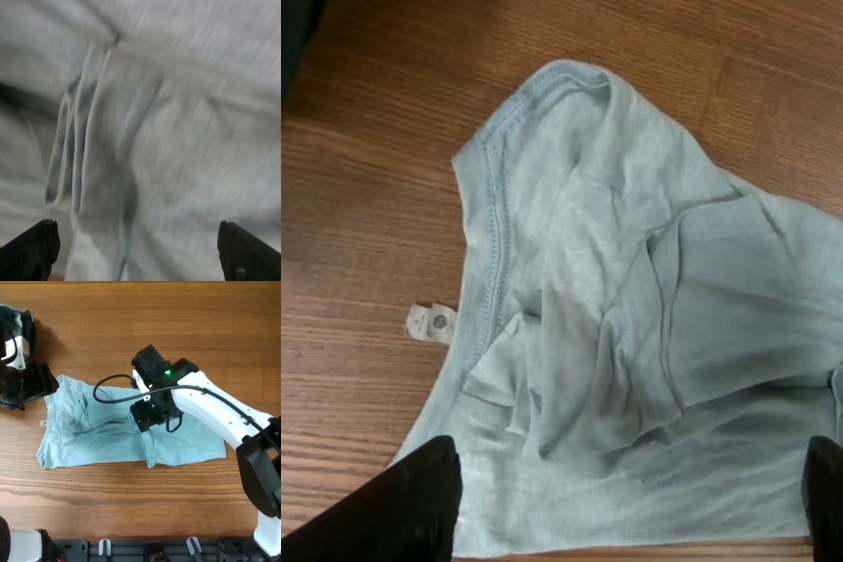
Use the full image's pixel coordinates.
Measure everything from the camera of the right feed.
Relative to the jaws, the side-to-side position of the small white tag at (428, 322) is 9.7 centimetres to the left.
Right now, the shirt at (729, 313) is 19.7 centimetres from the gripper tips.
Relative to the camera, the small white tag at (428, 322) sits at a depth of 23.6 centimetres.
